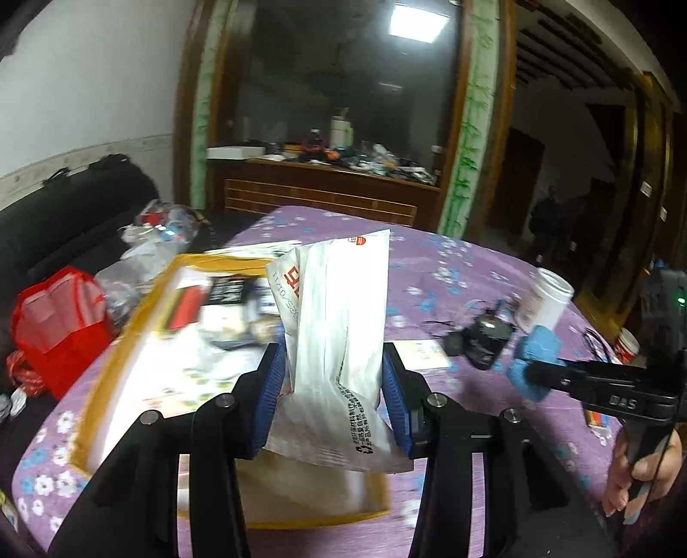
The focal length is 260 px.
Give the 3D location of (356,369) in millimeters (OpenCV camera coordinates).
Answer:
(11, 35, 102)

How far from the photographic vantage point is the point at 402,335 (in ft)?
1.085

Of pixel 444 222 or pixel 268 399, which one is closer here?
pixel 268 399

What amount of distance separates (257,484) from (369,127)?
1437 mm

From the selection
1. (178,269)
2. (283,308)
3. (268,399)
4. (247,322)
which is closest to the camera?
(268,399)

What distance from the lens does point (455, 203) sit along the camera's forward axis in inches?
51.82

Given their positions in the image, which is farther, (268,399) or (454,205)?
(454,205)

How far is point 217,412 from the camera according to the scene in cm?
6.7

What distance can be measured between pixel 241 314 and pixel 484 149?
58.06 inches

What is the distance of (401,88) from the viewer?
1.055 metres

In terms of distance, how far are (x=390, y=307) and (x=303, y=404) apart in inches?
12.34

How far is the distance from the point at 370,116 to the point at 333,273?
1368 millimetres

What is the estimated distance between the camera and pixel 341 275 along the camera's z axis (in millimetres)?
114

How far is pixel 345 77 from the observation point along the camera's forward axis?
3.526 feet

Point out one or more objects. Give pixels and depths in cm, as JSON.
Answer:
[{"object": "blue cloth", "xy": [539, 345], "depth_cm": 16.5}]

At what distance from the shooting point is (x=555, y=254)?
2.404 m

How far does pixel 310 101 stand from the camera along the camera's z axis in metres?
1.174

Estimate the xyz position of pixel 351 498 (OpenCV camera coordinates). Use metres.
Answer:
(0.016, 0.163, 0.149)
